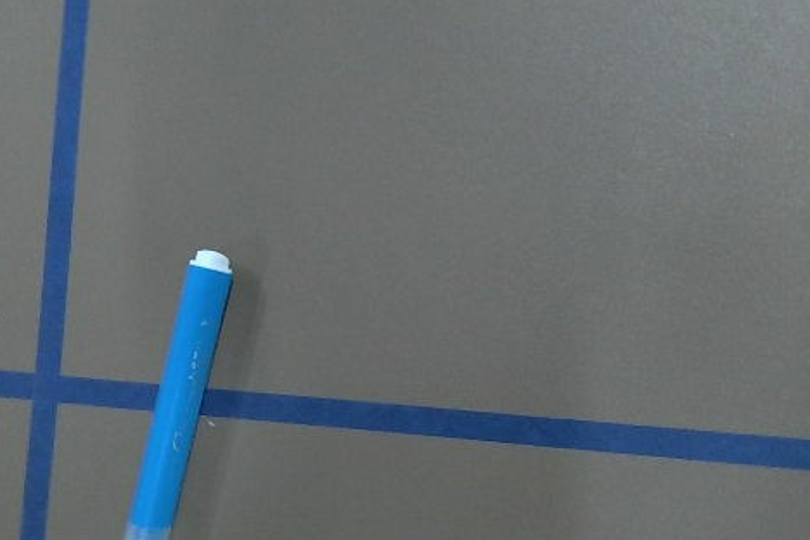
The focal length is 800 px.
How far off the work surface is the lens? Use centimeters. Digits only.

27.6

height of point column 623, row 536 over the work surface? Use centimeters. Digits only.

0.0

